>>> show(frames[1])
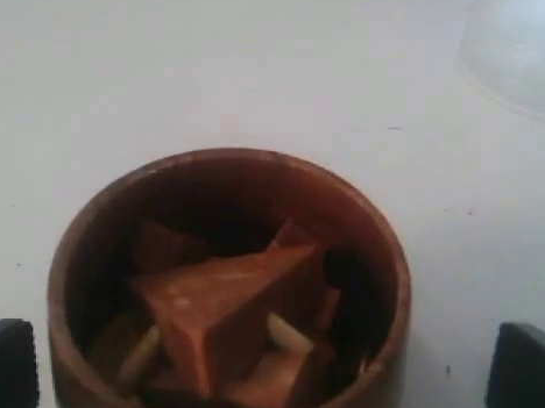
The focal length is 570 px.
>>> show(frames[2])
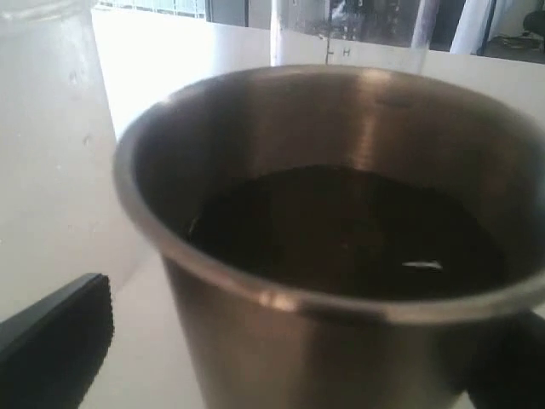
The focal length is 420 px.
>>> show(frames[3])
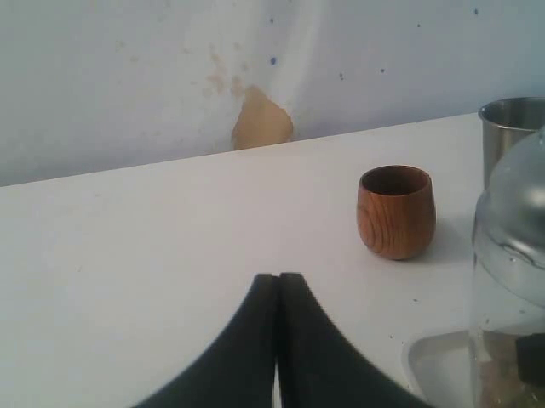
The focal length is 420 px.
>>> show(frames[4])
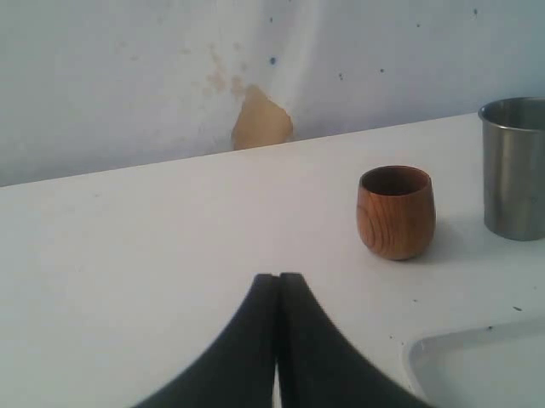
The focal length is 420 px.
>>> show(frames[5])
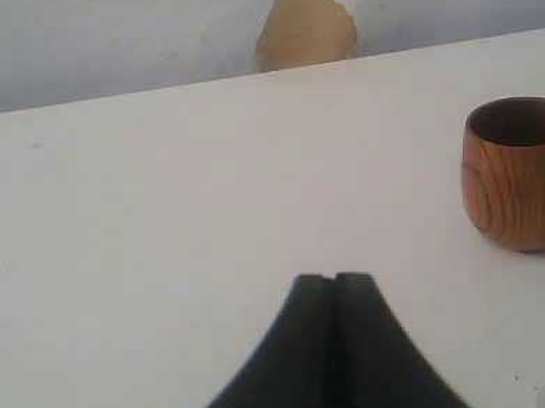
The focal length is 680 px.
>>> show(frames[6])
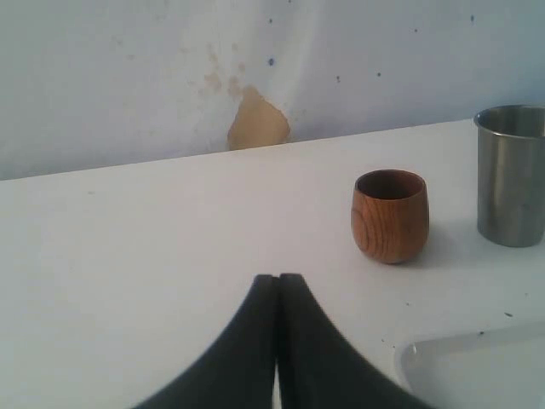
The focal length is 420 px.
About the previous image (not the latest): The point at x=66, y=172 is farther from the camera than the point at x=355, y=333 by 51.2 centimetres.
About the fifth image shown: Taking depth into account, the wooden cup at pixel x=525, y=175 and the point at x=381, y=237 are 11.2 centimetres apart.
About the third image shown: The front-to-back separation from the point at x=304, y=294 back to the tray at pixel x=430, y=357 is 21.0 centimetres.
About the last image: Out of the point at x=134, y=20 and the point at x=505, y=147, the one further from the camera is the point at x=134, y=20.
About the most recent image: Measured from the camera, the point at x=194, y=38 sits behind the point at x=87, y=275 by 22.1 centimetres.
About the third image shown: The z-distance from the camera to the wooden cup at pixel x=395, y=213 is 37.8 centimetres.
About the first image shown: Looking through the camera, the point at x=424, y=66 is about 31.8 centimetres away.
